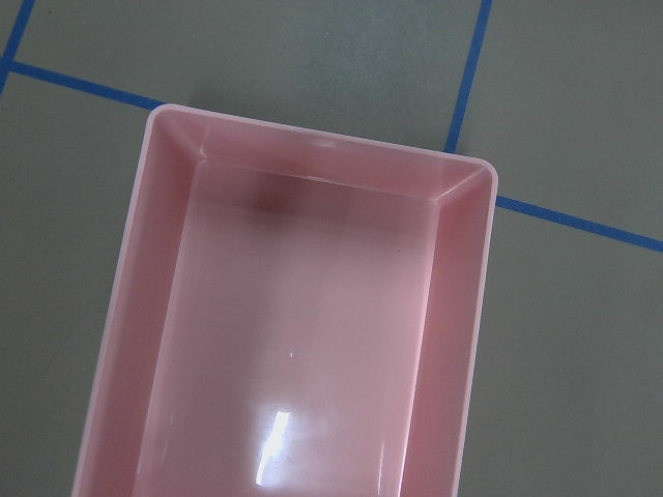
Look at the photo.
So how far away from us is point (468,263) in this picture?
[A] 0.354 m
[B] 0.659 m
[A]
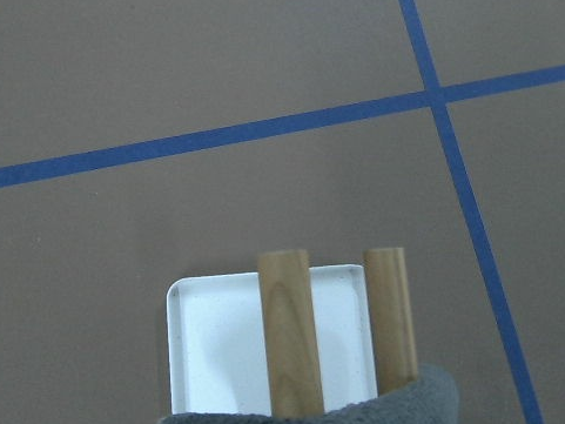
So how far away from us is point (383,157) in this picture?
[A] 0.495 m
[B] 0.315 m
[B]
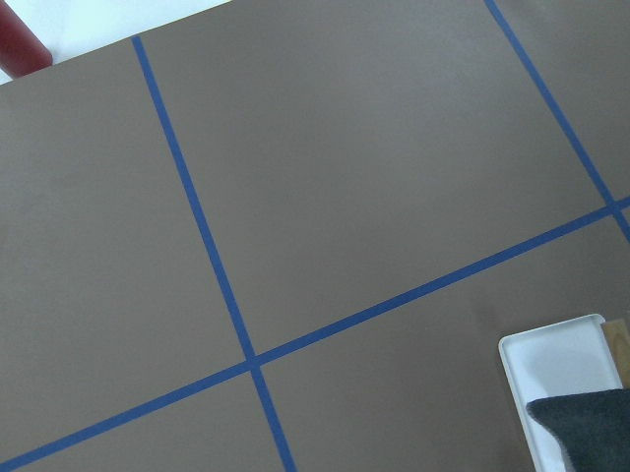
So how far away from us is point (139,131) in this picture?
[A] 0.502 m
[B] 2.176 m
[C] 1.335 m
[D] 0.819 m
[A]
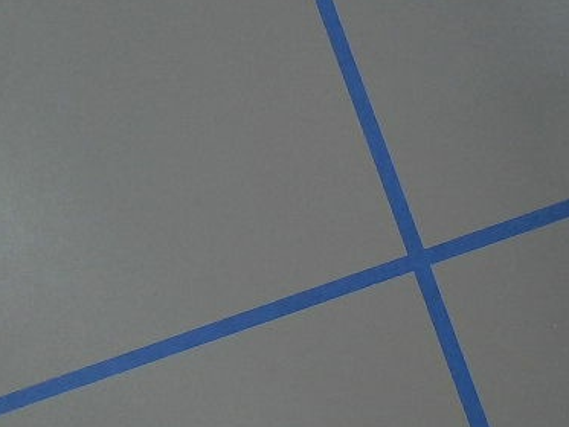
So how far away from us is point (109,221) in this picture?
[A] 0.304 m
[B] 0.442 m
[B]
